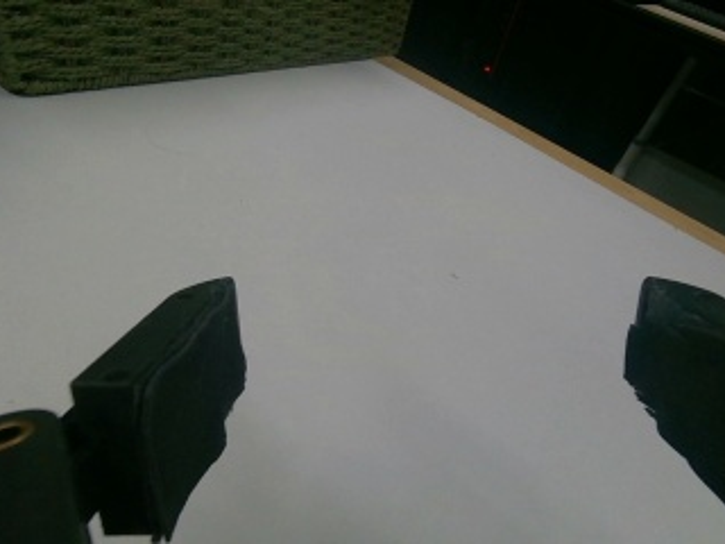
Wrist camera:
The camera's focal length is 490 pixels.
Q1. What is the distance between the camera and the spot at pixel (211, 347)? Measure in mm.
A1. approx. 81 mm

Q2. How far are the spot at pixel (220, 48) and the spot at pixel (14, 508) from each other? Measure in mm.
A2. approx. 380 mm

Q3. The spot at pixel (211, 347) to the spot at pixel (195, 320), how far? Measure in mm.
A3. approx. 5 mm

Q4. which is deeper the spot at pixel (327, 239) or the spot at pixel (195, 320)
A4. the spot at pixel (327, 239)

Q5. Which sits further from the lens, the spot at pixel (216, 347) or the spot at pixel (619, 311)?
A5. the spot at pixel (619, 311)

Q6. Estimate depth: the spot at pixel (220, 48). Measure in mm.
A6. approx. 373 mm

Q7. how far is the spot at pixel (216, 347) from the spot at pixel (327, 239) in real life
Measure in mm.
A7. approx. 185 mm

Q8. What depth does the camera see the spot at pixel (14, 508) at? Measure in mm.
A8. approx. 52 mm

